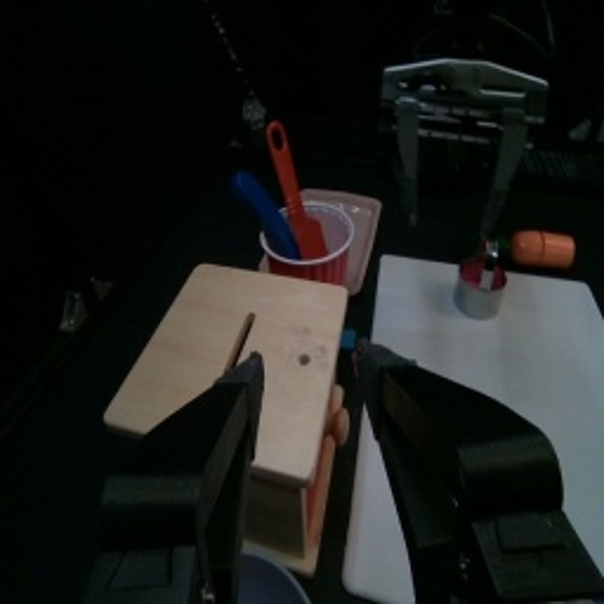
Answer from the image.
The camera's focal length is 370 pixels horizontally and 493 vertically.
For this photo, is the point at (484,289) or the box at (293,406) closer to the camera?
It's the box.
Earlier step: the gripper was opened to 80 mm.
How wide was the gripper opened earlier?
It was opened to 80 mm.
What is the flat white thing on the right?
It is a white board that looks like a cutting board.
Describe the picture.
A dark gripper reaches over a dim work surface with a slotted wooden box, a white board, a cup of utensils and a small metal container, with another gripper in the background.
Estimate the camera's range to pixel (232,543).
Somewhere near 0.10 metres.
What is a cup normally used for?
A cup is normally used for holding drinks, though it can hold other items too.
